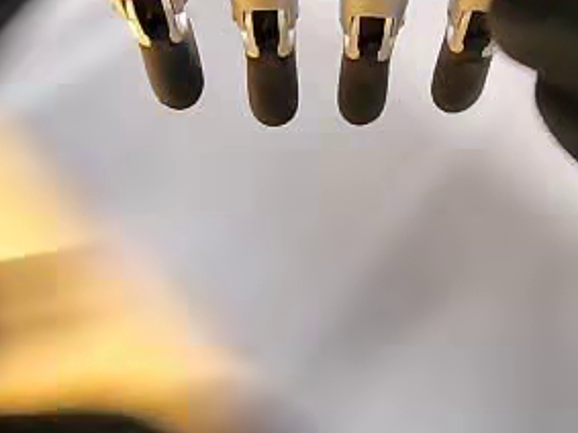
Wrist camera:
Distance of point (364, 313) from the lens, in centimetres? 61 centimetres
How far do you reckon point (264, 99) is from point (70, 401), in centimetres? 13 centimetres
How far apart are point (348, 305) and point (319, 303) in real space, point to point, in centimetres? 3 centimetres
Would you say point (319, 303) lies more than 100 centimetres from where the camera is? nope
